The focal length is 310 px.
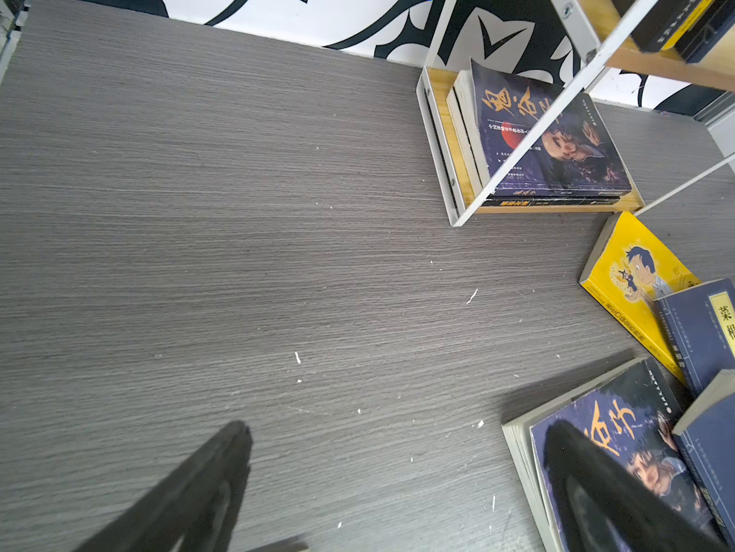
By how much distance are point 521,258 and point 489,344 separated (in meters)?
0.115

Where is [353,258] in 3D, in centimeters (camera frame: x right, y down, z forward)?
(-1.2, -1.7, 31.4)

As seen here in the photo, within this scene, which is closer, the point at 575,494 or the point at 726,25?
the point at 575,494

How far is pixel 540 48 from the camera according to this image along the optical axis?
46.9 cm

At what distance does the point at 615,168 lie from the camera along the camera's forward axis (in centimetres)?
35.5

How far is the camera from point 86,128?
306mm

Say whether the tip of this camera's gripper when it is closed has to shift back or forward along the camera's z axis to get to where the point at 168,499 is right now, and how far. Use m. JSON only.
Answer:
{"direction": "back", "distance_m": 0.028}

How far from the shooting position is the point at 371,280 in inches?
12.20

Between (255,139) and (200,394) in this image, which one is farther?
(255,139)

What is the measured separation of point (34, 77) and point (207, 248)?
0.225 m

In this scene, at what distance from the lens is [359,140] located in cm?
36.9

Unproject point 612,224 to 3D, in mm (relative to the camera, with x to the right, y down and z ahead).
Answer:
(339, -66, 394)

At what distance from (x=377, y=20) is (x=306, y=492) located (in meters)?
0.517

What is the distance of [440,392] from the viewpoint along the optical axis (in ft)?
0.934

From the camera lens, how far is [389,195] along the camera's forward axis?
35.1 cm

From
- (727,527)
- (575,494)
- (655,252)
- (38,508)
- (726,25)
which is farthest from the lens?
(655,252)

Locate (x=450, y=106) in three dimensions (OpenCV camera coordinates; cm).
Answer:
(10.3, -19.3, 36.0)

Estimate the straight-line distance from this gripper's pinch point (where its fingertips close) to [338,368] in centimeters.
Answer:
18.4

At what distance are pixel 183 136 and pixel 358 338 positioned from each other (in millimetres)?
257

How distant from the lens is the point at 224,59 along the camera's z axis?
0.368 metres

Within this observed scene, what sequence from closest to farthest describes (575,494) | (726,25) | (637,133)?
(575,494), (726,25), (637,133)

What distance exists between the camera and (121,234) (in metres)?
0.279

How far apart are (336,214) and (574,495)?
0.288 metres

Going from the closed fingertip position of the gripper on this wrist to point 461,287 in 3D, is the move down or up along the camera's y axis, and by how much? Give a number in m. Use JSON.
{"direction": "up", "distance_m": 0.036}

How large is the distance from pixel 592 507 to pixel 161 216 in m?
0.338

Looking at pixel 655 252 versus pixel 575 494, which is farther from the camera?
pixel 655 252

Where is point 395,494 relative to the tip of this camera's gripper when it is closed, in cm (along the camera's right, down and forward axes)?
(1.5, 11.4, 15.4)
